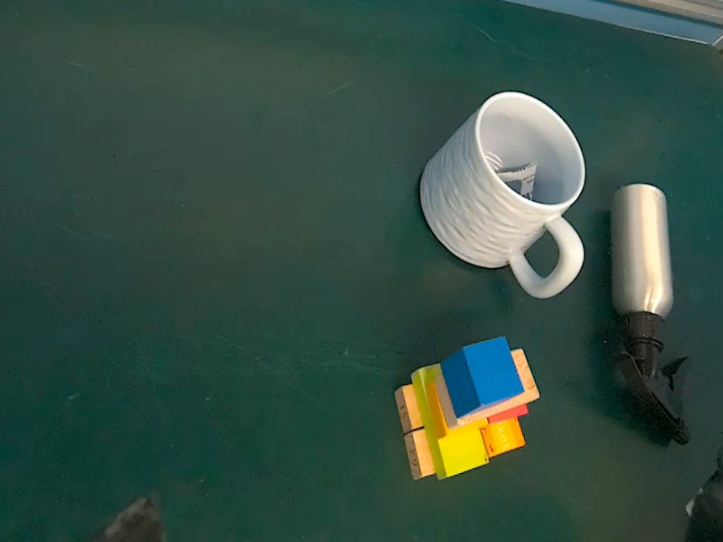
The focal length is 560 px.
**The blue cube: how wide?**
roughly 38 mm

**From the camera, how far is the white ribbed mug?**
roughly 394 mm

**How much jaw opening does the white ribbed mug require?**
roughly 118 mm

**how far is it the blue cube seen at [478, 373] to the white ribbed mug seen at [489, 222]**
roughly 119 mm

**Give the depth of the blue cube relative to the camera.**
roughly 298 mm

